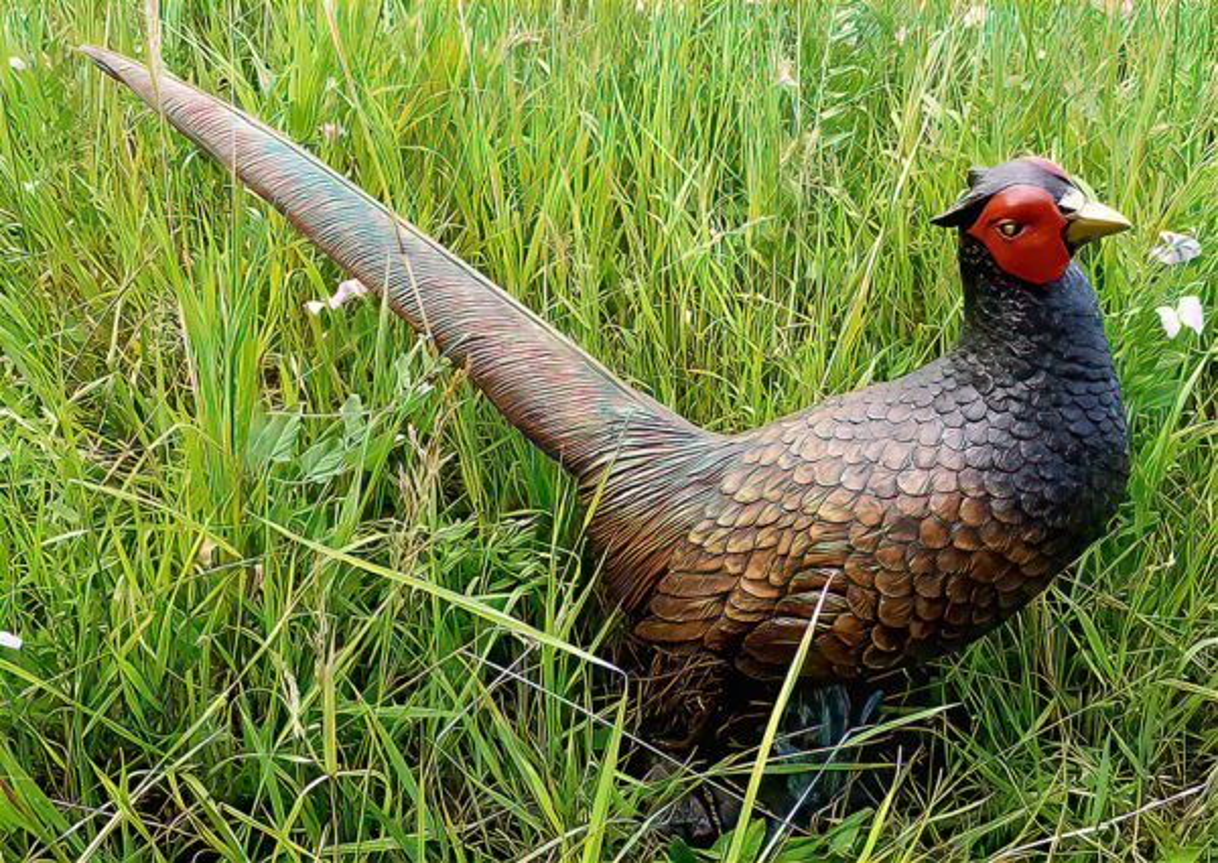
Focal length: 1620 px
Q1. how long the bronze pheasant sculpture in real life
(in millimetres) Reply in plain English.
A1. 680 millimeters.

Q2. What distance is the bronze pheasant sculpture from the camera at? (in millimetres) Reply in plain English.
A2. Depth: 1007 millimeters.

